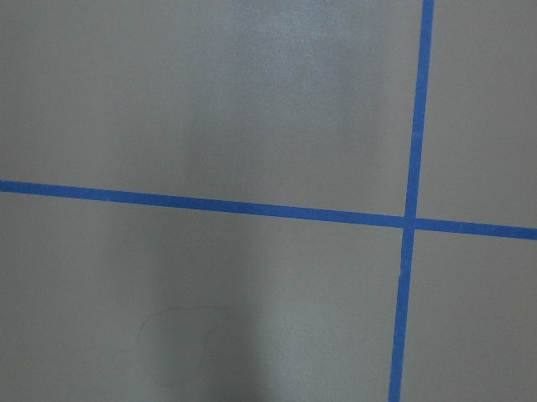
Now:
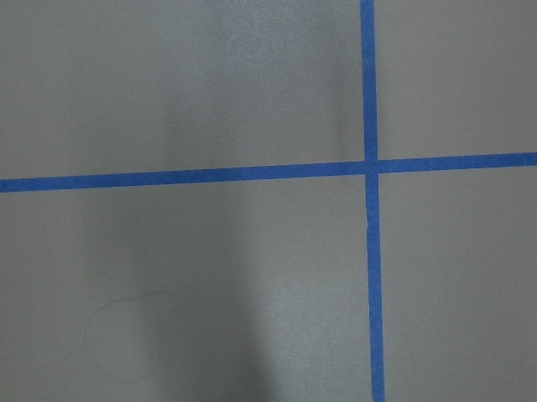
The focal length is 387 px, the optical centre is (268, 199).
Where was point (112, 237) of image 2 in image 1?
[177, 252]
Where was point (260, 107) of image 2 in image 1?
[321, 159]
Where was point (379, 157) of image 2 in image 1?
[417, 216]
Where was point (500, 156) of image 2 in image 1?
[519, 228]
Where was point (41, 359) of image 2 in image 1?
[94, 353]
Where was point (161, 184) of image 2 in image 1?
[227, 212]
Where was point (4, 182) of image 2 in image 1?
[92, 192]
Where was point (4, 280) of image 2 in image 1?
[75, 277]
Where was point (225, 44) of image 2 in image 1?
[299, 104]
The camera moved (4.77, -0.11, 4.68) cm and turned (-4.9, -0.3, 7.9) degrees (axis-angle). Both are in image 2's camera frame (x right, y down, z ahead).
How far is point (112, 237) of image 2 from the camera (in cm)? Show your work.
Same point in image 1: (177, 252)
Lens distortion: small
Corrected for the turn = (177, 252) rotated by (4.9, 0.3, -7.9) degrees = (186, 230)
Parallax in x = 186 - 112 = 74 px
Pixels from centre = 186 - 268 = -82 px
Depth = (focal length * move right - pixels from centre * move ahead) / parallax = (387 * 4.77 - (-82) * 4.68) / 74 = (1845.99 - (-383.76)) / 74 = 2229.75 / 74 = 30.1 cm
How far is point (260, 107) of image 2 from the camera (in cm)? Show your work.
Same point in image 1: (321, 159)
Lens distortion: small
Corrected for the turn = (321, 159) rotated by (4.9, 0.3, -7.9) degrees = (315, 118)
Parallax in x = 315 - 260 = 55 px
Pixels from centre = 315 - 268 = 47 px
Depth = (focal length * move right - pixels from centre * move ahead) / parallax = (387 * 4.77 - 47 * 4.68) / 55 = (1845.99 - 219.96) / 55 = 1626.03 / 55 = 29.6 cm
